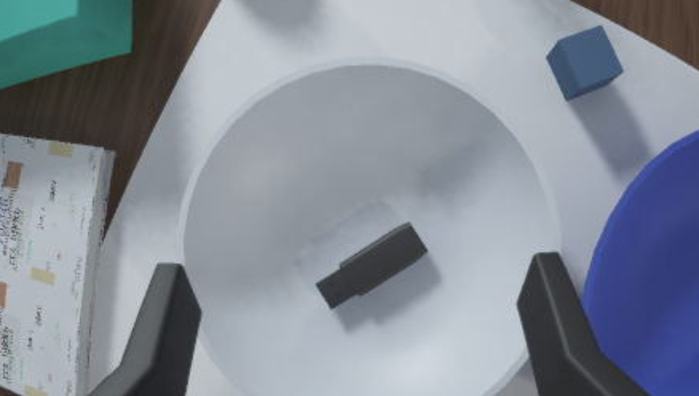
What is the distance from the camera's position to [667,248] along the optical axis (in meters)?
0.188

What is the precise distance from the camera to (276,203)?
205 mm

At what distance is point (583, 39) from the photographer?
0.595 ft

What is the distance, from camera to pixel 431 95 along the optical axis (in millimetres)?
183

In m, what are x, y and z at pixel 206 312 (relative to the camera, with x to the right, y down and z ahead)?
(-0.053, 0.043, 0.183)

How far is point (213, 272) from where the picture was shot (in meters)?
0.190

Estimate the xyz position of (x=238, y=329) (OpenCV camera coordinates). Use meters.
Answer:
(-0.042, 0.051, 0.189)

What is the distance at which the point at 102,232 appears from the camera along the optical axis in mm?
220

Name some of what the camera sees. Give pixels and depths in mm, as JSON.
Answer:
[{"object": "bowl", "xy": [332, 201], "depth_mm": 205}, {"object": "cube", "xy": [583, 63], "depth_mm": 181}, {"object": "USB stick", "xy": [372, 265], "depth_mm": 193}]

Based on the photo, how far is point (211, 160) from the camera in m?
0.184

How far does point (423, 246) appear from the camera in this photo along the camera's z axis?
7.57 inches
